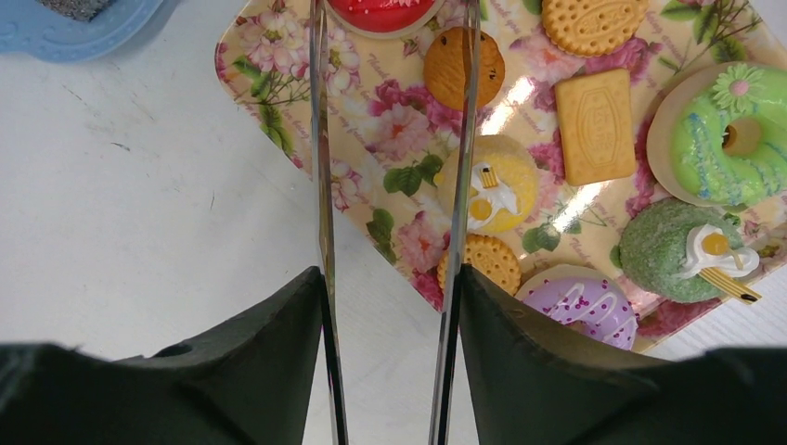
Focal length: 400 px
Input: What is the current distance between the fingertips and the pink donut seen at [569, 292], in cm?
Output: 11.3 centimetres
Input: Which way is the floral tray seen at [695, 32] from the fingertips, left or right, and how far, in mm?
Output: right by 153 millimetres
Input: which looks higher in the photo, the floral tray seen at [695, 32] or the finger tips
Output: the floral tray seen at [695, 32]
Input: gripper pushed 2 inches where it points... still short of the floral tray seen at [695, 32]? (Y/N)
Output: Y
